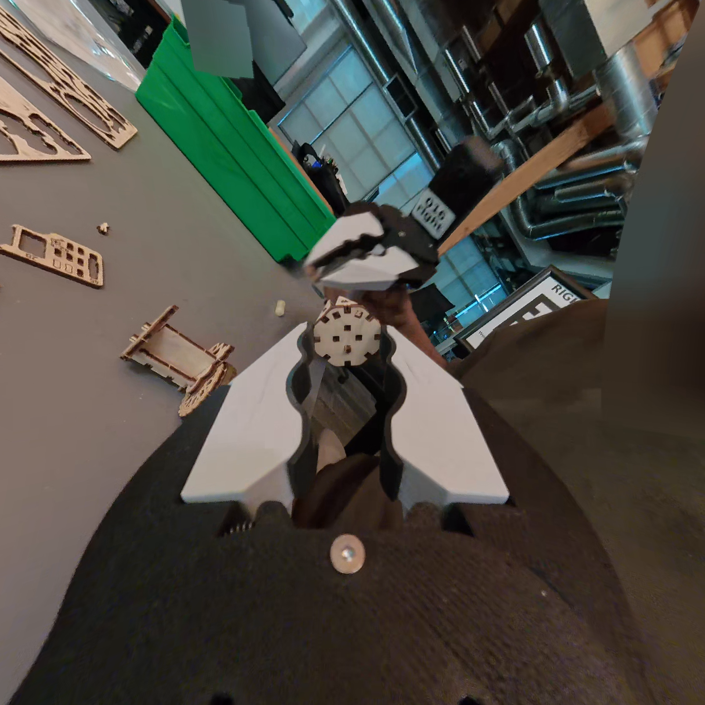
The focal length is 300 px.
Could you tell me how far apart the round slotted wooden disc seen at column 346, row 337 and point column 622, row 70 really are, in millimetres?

2971

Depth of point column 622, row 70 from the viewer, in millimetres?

1845

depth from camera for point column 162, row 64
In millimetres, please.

359

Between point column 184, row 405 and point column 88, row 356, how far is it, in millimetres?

45

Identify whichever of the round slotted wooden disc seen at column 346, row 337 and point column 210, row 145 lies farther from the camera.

point column 210, row 145

